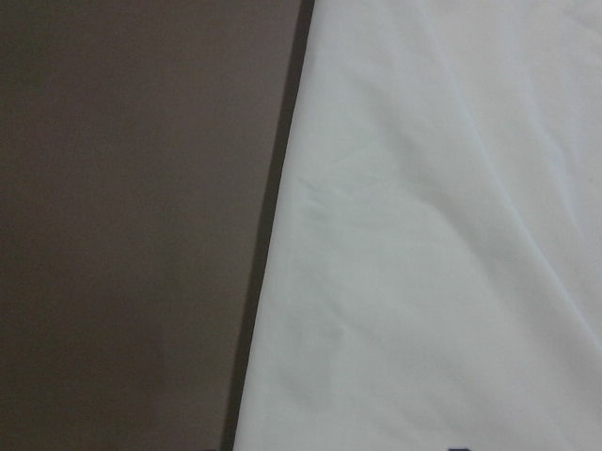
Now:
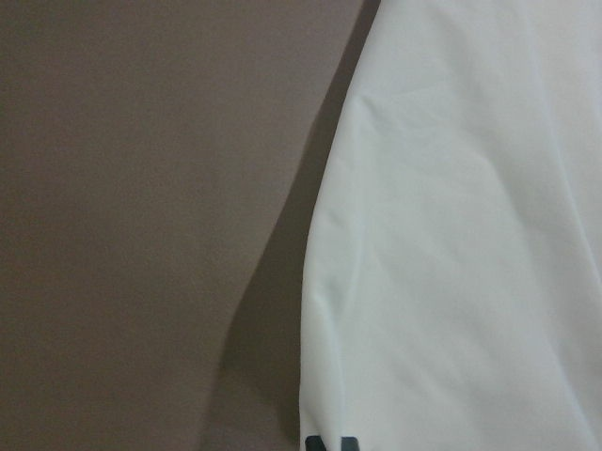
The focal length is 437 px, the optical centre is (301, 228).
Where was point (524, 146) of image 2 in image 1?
[463, 180]
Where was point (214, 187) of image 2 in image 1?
[176, 306]
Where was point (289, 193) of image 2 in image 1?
[246, 291]
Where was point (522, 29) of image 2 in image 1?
[441, 67]
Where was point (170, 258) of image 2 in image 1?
[148, 385]
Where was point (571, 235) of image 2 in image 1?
[524, 252]
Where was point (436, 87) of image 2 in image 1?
[368, 149]
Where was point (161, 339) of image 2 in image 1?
out of view
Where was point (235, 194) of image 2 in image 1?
[196, 307]
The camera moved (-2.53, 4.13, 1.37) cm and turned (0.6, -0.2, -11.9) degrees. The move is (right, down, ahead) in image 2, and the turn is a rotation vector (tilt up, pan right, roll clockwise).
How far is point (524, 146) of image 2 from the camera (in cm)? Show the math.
In image 1: (463, 180)
Lens distortion: small
Corrected for the turn = (463, 180) rotated by (-0.6, 0.2, 11.9) degrees = (471, 219)
Shift in y = 219 - 146 = 73 px
Pixels from centre = 219 - 228 = -9 px
Depth = (focal length * move down - pixels from centre * move ahead) / shift = (437 * 4.13 - (-9) * 1.37) / 73 = (1804.81 - (-12.33)) / 73 = 1817.14 / 73 = 24.9 cm
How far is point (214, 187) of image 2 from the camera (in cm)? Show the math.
In image 1: (176, 306)
Lens distortion: small
Corrected for the turn = (176, 306) rotated by (-0.6, 0.2, 11.9) degrees = (164, 283)
Shift in y = 283 - 187 = 96 px
Pixels from centre = 283 - 228 = 55 px
Depth = (focal length * move down - pixels from centre * move ahead) / shift = (437 * 4.13 - 55 * 1.37) / 96 = (1804.81 - 75.35) / 96 = 1729.46 / 96 = 18.0 cm
